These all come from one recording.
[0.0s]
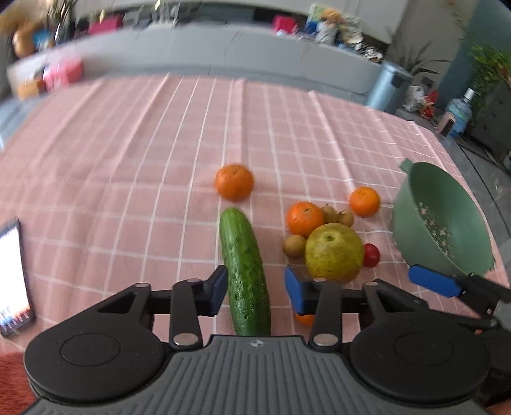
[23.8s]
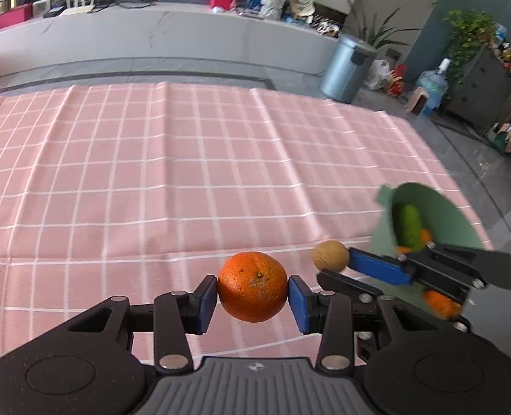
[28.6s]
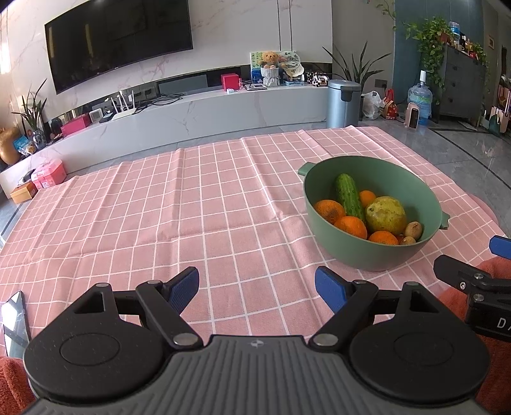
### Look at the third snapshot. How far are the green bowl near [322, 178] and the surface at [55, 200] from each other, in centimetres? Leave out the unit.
66

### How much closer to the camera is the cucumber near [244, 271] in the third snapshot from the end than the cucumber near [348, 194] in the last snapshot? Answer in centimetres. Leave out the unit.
11

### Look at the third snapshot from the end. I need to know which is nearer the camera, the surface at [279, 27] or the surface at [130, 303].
surface at [130, 303]

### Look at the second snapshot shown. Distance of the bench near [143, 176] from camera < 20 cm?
no

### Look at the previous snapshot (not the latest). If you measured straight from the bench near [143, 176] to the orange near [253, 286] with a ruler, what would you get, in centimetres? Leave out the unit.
22

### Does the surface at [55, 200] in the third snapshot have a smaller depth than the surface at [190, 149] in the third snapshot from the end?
no

